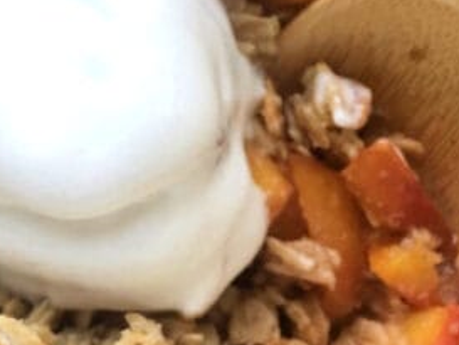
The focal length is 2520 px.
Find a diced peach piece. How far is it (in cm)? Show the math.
Location: (332, 229)
Edge pixels: (310, 155), (353, 308)
Apparent size = √((353 - 310)² + (308 - 155)²) = 159 px
Real size ≈ 2.4 cm
Distance = focal length × real size / apparent size = 2520 × 2.4 / 159 = 38.0 cm
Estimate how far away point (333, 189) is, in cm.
37.6
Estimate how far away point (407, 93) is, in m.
0.377
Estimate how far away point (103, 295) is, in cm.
36.3
